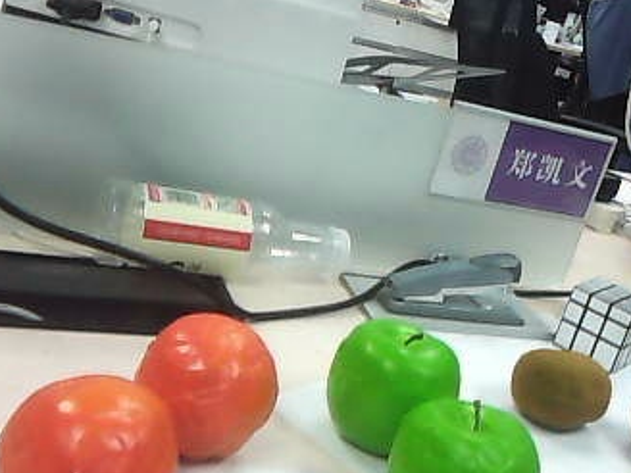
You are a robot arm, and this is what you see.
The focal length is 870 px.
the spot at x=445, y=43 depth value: 400.7 cm
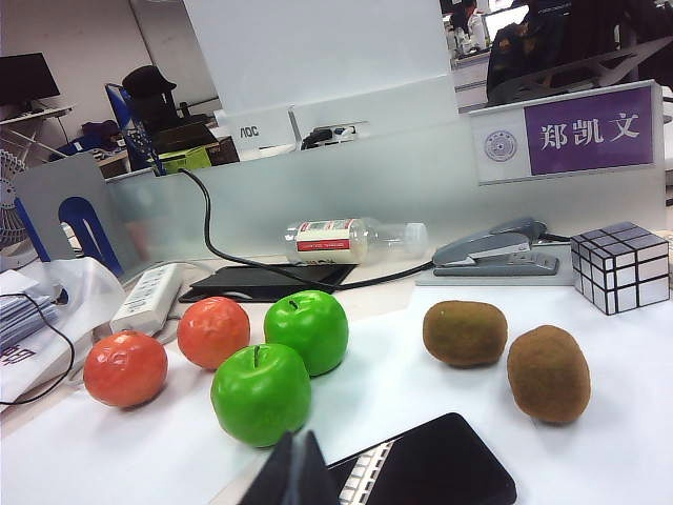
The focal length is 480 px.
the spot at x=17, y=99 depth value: 342.6 cm
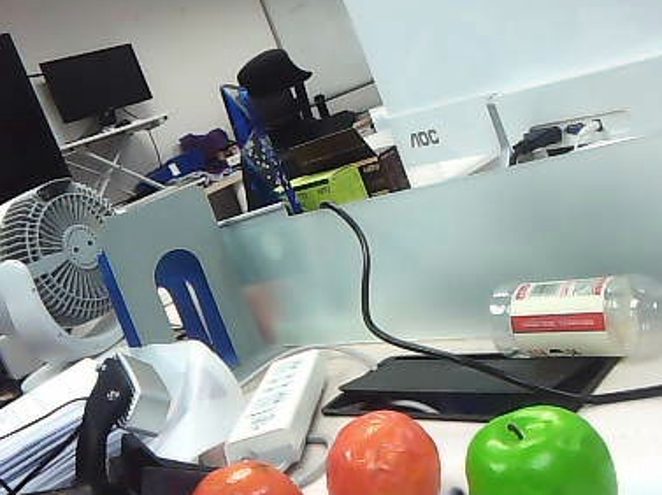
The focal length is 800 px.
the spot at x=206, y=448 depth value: 70.2 cm
